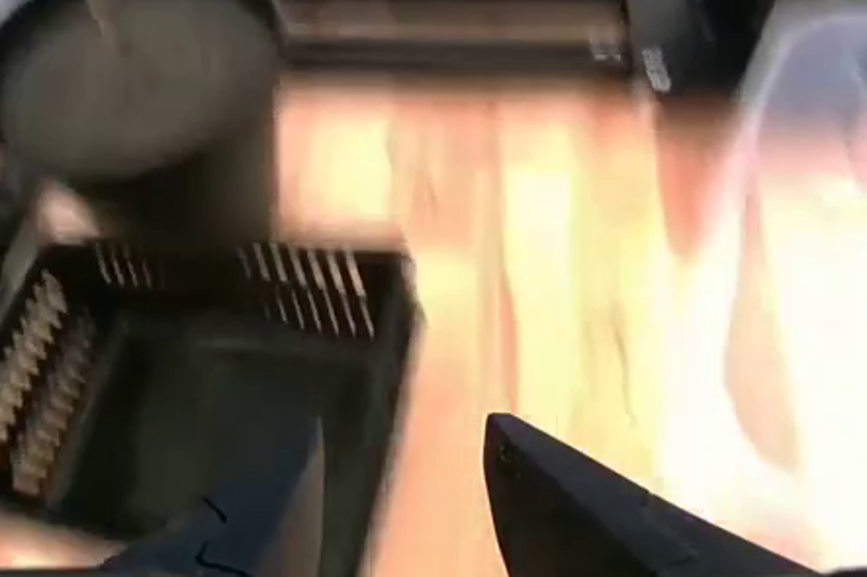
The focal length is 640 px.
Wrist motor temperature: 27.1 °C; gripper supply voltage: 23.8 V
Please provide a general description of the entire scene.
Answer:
The image shows a brightly lit wooden surface holding a dark, open-topped container with slotted sides and, behind it, a dark round object. Two dark gripper fingers extend into view from the bottom edge, and further dark objects are visible along the top. The picture is somewhat blurred, and strong glare covers much of the right side.
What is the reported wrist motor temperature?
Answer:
The reported wrist motor temperature is 27.1 °C.
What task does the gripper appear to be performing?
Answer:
Possibly moving near an open container; the exact task is unclear
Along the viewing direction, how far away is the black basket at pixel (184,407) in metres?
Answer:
0.261
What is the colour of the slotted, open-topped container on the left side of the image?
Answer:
Black
